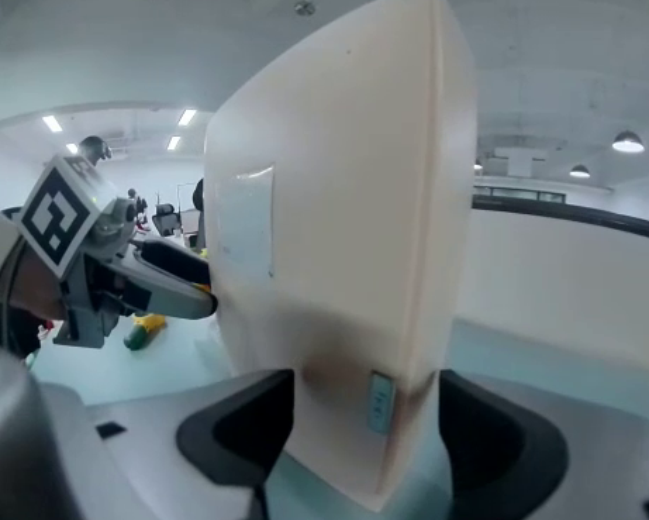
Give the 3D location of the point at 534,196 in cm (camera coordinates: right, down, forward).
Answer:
(636.5, -206.2, 443.9)

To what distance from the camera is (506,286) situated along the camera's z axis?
11.74 inches

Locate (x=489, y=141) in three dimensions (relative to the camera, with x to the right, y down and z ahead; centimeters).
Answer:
(430.1, -330.2, 419.7)

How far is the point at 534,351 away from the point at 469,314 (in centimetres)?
14.5

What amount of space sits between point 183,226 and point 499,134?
700.3cm

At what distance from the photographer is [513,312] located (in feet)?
0.956

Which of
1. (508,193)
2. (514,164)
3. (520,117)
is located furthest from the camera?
(508,193)

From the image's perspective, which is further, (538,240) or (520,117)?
(520,117)

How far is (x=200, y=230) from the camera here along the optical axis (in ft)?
3.620

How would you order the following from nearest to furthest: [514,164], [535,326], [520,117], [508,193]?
[535,326], [520,117], [514,164], [508,193]

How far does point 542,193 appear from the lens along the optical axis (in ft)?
13.847

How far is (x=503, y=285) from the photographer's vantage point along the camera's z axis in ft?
0.992

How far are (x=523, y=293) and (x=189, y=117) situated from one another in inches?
210.37

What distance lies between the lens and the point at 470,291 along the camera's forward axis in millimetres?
350

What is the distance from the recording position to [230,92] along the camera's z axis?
83.73 inches

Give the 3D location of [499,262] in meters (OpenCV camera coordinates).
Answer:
(0.315, 0.004, 0.304)

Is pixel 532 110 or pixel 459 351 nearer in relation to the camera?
pixel 459 351

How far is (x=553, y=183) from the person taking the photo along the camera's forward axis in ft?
12.065

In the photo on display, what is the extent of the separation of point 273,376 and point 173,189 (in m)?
6.554

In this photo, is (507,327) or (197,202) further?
(197,202)

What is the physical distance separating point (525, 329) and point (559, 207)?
235 mm

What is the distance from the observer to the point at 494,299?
31.6 cm

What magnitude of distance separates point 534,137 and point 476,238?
659.4 centimetres
